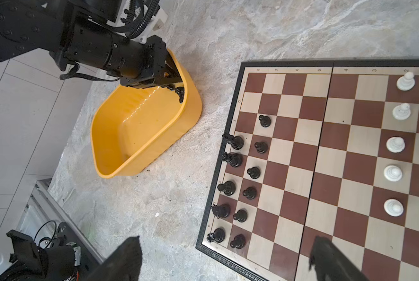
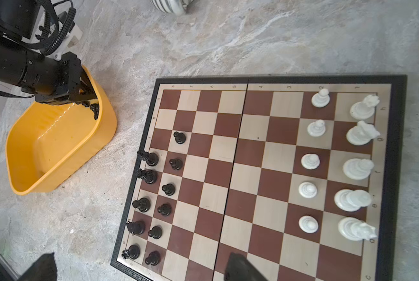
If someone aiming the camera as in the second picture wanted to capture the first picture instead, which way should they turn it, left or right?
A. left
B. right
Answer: A
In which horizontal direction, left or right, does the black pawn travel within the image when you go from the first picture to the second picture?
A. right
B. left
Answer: B
